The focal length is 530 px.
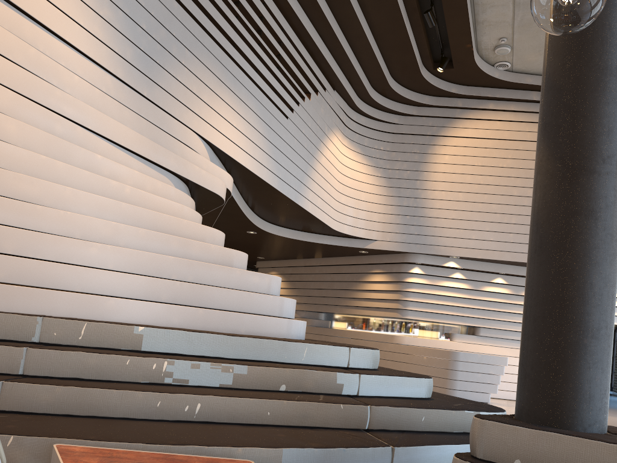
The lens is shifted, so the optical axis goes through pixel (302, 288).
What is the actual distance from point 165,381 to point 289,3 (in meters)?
5.70

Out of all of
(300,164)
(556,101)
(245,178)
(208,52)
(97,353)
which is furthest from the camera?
(300,164)

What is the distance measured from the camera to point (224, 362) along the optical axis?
3.53m

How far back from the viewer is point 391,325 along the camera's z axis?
1158 centimetres

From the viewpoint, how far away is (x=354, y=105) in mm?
9899

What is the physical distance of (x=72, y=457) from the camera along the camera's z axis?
2236 millimetres

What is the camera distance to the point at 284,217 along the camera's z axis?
30.3 feet

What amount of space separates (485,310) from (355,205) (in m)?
3.51

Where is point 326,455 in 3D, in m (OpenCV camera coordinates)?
(0.13, 0.92, 2.95)

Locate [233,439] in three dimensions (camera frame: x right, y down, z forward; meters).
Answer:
(-0.37, 0.82, 2.88)

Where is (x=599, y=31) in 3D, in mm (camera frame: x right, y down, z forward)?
(1313, -1138, 2349)

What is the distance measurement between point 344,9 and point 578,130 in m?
6.24

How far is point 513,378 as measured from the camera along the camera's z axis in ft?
36.7

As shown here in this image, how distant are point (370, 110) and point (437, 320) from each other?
174 inches

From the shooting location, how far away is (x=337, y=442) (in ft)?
10.2

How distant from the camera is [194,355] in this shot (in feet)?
12.3

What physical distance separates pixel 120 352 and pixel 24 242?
94 centimetres

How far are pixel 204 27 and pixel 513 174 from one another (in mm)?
6888

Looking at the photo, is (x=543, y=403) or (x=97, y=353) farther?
(x=97, y=353)

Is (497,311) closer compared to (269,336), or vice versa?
(269,336)

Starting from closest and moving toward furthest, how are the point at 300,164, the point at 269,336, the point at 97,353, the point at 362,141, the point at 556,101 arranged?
the point at 556,101, the point at 97,353, the point at 269,336, the point at 300,164, the point at 362,141

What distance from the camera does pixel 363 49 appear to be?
28.2ft
